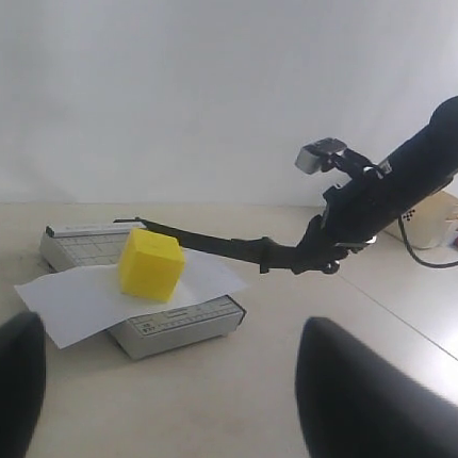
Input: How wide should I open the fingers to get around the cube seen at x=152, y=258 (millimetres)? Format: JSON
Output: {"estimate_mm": 76}
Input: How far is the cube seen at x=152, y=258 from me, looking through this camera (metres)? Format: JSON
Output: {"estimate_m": 0.592}
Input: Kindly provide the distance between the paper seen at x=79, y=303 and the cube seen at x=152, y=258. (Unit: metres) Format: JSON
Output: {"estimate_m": 0.097}
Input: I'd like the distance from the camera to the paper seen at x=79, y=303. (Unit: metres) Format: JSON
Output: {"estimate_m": 0.574}
